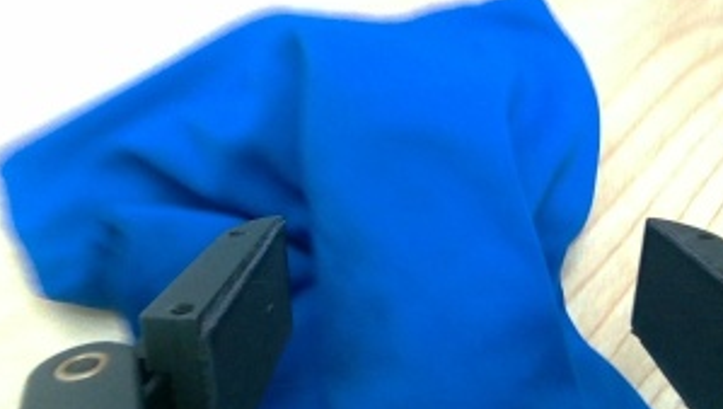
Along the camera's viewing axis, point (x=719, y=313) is 0.070 m out.
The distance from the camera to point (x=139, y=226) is 0.116 m.
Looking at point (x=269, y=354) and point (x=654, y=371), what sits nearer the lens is point (x=269, y=354).
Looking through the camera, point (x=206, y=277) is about 0.076 m away.
